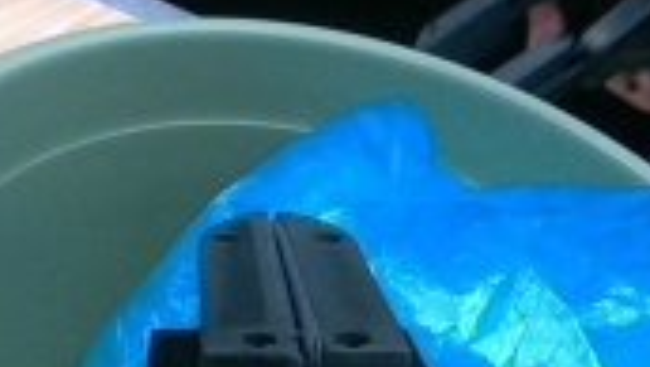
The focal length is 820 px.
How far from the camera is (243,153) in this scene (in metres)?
0.260

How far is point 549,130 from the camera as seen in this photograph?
0.249 m

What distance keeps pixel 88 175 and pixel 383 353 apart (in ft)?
0.563

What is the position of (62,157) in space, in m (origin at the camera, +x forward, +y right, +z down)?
(0.224, -0.074, -0.008)

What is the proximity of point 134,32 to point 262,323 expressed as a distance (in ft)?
0.521

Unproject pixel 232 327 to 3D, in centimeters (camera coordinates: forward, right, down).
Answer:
(8.3, -1.0, 1.5)

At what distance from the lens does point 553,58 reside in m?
0.294

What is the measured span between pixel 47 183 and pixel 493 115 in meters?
0.131

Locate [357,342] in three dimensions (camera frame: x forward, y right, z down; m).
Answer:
(0.084, 0.003, 0.016)

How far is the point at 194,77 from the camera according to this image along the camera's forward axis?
0.796ft

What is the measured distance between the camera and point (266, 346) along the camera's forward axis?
0.263ft

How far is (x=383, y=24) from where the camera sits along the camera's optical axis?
1.389 m

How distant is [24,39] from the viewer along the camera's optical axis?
1.888ft

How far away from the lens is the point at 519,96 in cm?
25.3

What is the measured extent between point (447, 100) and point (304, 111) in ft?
0.140

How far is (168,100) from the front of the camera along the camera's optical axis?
242mm
